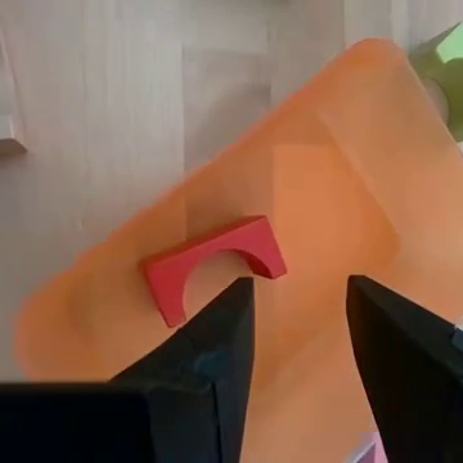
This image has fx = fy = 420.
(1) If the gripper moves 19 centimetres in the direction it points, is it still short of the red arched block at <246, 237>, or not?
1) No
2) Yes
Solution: 1
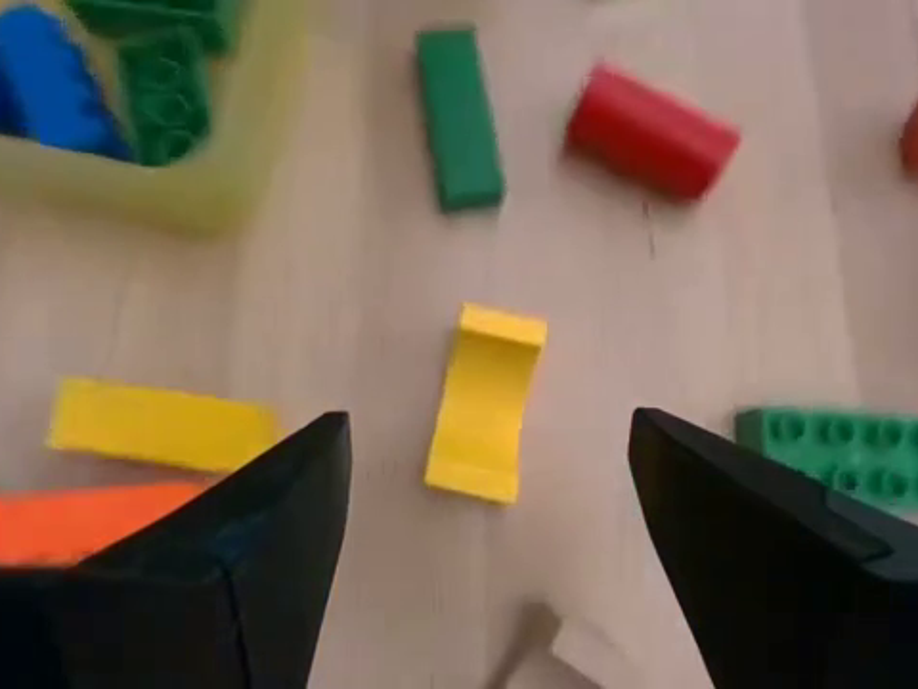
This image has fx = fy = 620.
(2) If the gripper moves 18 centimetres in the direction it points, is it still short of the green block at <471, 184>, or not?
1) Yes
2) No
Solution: 2
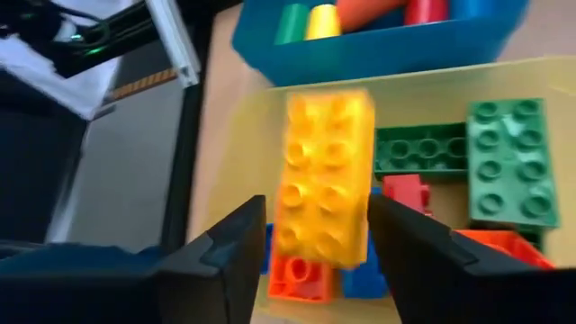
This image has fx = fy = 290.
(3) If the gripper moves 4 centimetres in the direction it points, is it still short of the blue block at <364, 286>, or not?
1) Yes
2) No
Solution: 2
